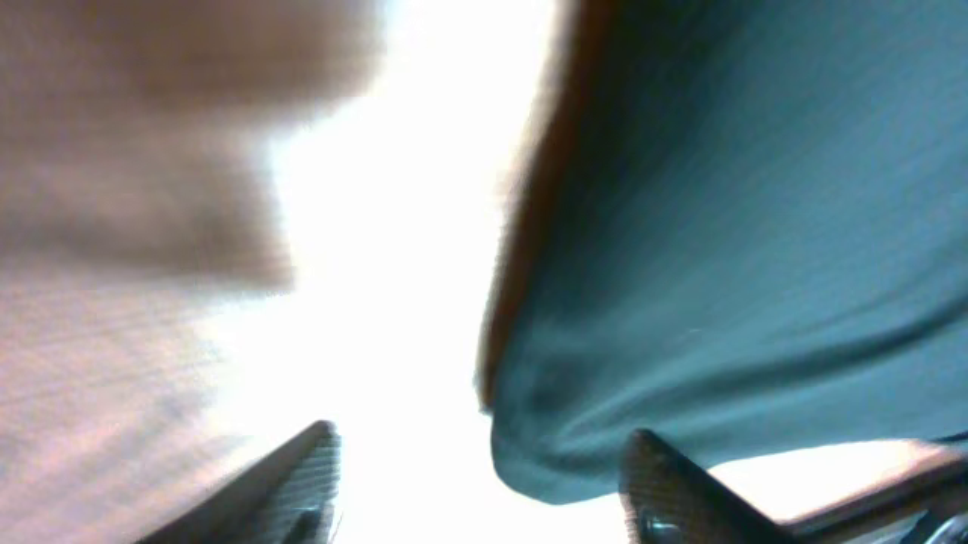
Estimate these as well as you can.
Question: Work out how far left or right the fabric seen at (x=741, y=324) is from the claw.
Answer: 7.5 centimetres right, approximately.

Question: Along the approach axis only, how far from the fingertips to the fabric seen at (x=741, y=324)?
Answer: It's 5.1 centimetres.

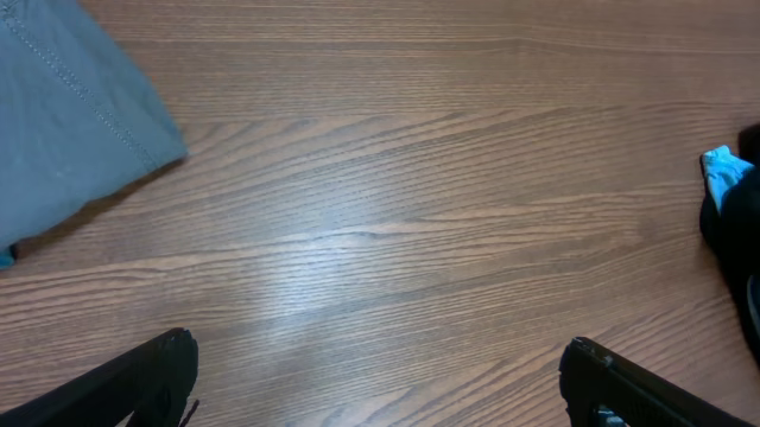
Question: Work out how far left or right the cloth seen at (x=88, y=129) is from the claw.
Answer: 21.9 centimetres left, approximately.

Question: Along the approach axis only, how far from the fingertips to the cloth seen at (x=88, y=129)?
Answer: It's 21.3 centimetres.

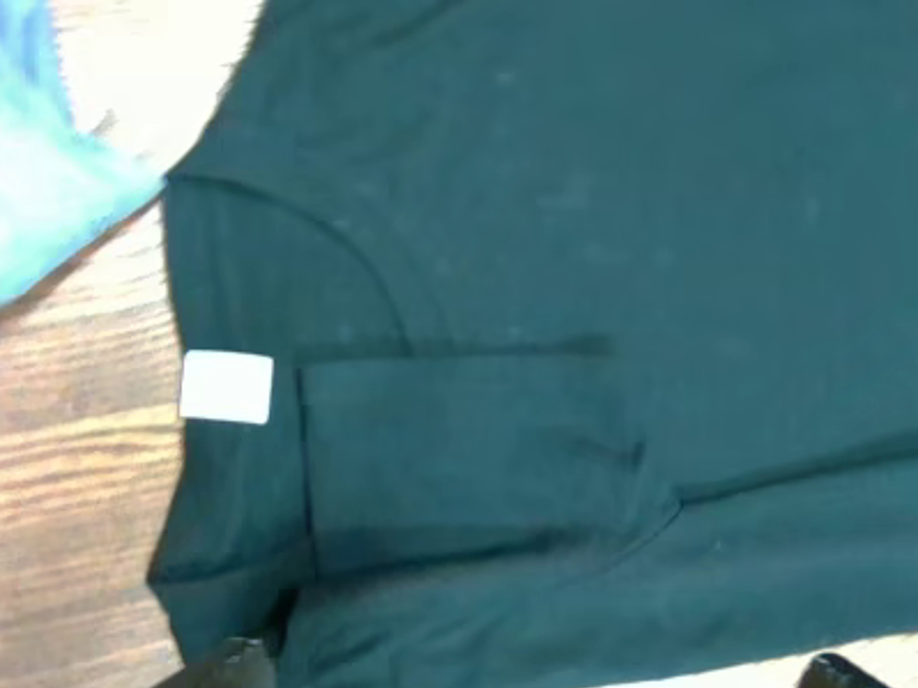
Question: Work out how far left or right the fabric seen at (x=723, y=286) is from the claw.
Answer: 9.5 centimetres right, approximately.

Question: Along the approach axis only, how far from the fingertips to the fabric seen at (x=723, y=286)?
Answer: It's 30.6 centimetres.

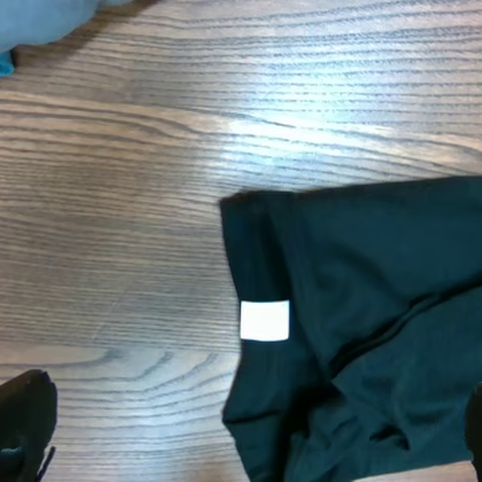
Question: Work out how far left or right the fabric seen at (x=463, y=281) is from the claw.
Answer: 14.1 centimetres right, approximately.

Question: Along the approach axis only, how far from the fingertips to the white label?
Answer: It's 17.3 centimetres.

